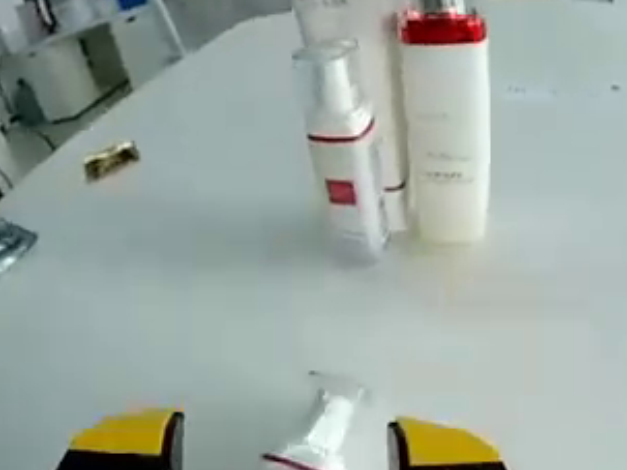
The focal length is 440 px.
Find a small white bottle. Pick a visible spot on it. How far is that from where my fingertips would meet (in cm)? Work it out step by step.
Where the fingertips would meet: pixel (322, 397), depth ≈ 12.8 cm
Small white bottle: pixel (338, 114), depth ≈ 18.7 cm
Ahead = object depth - fingertip depth = 18.7 - 12.8 = 5.9 cm
Right of the fingertips ≈ 1.2 cm
Down from the fingertips ≈ -10.1 cm
Distance = √(ahead² + right² + down²) = √(5.9² + 1.2² + (-10.1)²) = 11.8 cm
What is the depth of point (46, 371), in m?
0.221
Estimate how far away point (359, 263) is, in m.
0.240
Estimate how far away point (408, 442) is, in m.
0.091
